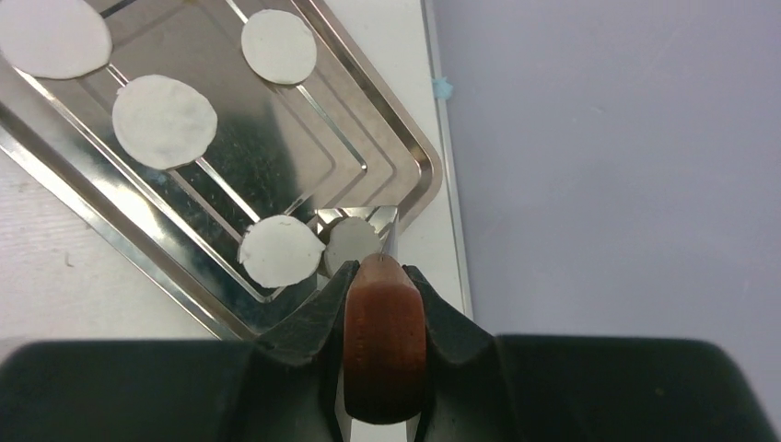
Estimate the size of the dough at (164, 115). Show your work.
Physical span ≈ 7.0 cm
Edges: (141, 163), (182, 82)
Apparent span = √((182 − 141)² + (163 − 82)²) = 91 px
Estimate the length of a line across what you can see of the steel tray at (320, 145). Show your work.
Physical span ≈ 26.3 cm
Edges: (92, 226), (347, 35)
Apparent span = √((347 − 92)² + (226 − 35)²) = 319 px
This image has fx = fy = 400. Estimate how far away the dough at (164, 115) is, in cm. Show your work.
Depth = focal length × physical span / apparent span = 400 × 7.0 / 91 = 30.8 cm
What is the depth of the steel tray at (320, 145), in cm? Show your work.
Depth = focal length × physical span / apparent span = 400 × 26.3 / 319 = 33.0 cm
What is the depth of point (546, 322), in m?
0.388
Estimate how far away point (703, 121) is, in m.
0.244
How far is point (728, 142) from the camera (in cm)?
23.4
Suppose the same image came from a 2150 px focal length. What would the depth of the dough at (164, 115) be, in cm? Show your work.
Depth = focal length × physical span / apparent span = 2150 × 7.0 / 91 = 165.4 cm
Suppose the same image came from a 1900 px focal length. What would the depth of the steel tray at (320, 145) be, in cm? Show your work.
Depth = focal length × physical span / apparent span = 1900 × 26.3 / 319 = 156.6 cm
